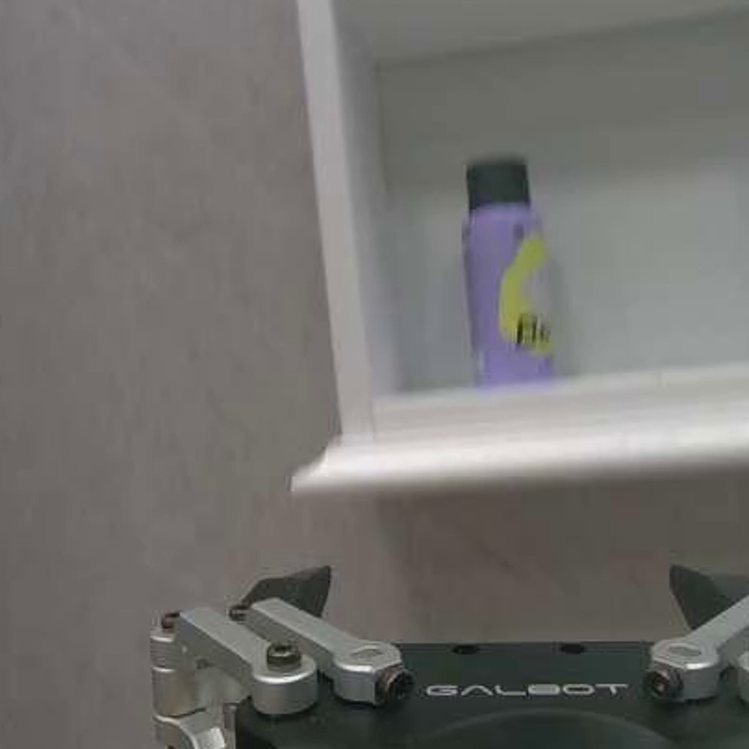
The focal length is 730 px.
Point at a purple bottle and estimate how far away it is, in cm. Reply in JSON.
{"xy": [505, 243], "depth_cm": 39.3}
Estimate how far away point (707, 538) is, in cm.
45.8
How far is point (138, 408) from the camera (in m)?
0.496
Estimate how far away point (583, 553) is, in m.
0.468
